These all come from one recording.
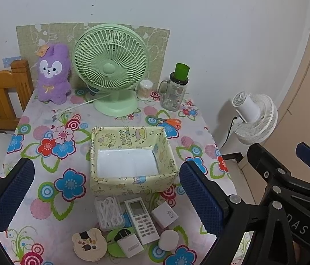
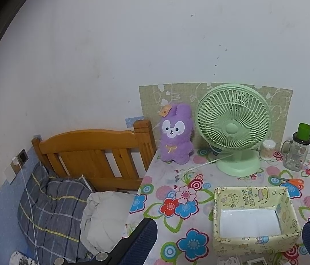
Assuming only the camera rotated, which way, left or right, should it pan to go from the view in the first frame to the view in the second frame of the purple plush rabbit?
left
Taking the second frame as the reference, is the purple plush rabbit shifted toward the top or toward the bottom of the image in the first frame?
toward the top
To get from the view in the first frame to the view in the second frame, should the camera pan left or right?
left
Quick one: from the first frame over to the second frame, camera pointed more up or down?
up
